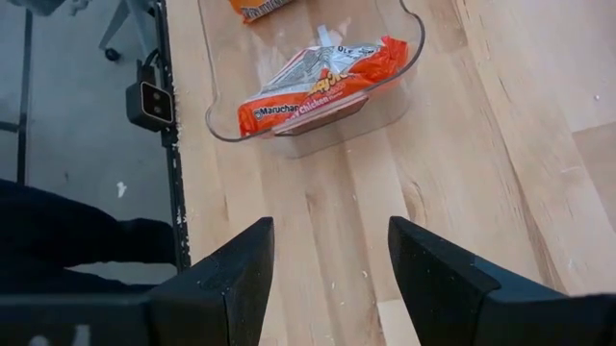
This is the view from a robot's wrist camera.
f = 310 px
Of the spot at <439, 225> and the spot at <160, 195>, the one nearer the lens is the spot at <439, 225>.
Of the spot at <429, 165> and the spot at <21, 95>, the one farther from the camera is the spot at <21, 95>.
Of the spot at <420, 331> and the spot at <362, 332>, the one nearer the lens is the spot at <420, 331>.
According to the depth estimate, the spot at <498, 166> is 10.4 in from the camera.
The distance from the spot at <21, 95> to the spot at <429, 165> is 103.0 in.
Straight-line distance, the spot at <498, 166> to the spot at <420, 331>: 9.0 in.
